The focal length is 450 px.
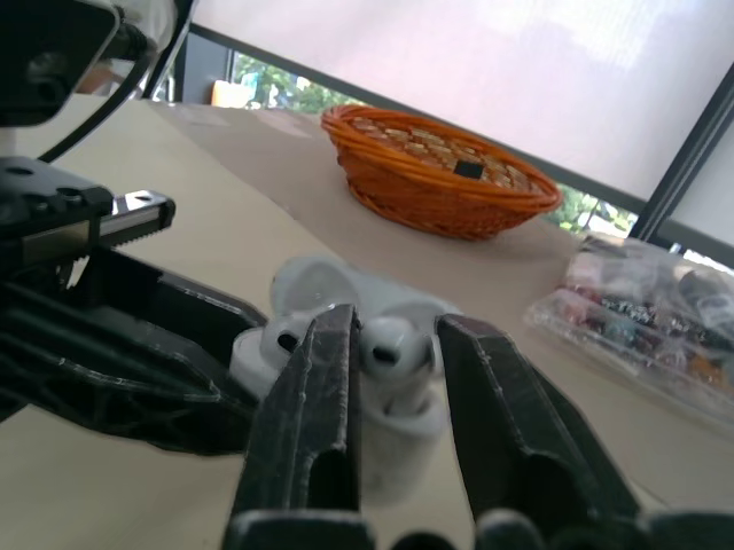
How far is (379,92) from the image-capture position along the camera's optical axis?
37.25 inches

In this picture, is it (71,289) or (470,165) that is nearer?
(71,289)

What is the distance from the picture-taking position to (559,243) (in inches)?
21.05

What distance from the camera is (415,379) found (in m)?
0.098

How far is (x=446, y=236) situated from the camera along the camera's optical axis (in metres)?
0.454

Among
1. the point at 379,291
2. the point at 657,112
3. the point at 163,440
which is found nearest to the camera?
the point at 163,440

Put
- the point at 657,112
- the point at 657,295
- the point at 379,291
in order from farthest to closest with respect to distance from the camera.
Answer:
the point at 657,112, the point at 657,295, the point at 379,291

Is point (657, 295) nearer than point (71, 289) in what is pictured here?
No

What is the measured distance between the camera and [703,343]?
31.7cm

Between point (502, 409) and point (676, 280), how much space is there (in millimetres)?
396

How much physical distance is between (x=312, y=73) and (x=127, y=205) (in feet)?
3.196

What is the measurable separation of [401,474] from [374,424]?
0.67 inches

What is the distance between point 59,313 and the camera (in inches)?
3.70

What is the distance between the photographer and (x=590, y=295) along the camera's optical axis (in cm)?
35.2

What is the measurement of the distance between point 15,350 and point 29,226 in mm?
28

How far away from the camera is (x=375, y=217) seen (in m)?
0.450

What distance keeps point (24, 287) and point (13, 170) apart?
0.033m

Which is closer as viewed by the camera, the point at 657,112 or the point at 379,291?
the point at 379,291

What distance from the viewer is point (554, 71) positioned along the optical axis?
2.482 feet

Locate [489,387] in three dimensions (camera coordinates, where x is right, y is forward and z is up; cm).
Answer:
(1.8, 6.9, -1.7)

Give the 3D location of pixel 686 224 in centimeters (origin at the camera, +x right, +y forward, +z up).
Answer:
(46.2, 64.7, 7.6)

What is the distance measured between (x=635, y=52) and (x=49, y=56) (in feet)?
2.653

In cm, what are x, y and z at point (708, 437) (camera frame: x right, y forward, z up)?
(21.9, 28.7, -10.4)
